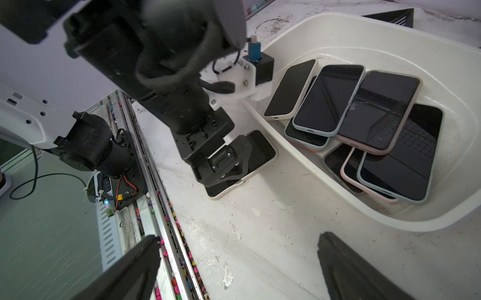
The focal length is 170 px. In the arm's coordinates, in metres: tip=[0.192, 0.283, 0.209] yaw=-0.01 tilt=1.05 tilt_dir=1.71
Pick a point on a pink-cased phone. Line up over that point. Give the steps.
Pink-cased phone: pixel (371, 193)
Where the gripper would land: (270, 255)
Error right in the picture ≈ 0.147 m
Error up in the picture ≈ 0.069 m
Picture right, in the arm's axes = (cos(yaw), sin(yaw)) = (cos(-0.01), sin(-0.01)) = (1.000, -0.010)
Picture up, in the arm's axes = (-sin(yaw), cos(yaw)) = (0.010, 1.000)
Move = error right × picture right + error up × picture up = 0.147 × (1.000, -0.010) + 0.069 × (0.010, 1.000) = (0.148, 0.068) m
New position = tip + move = (0.192, 0.283) + (0.148, 0.068) = (0.340, 0.351) m
Length of the move = √(0.148² + 0.068²) = 0.163 m
Lined up before the move (within 0.02 m)? 0.163 ≥ 0.02, so no
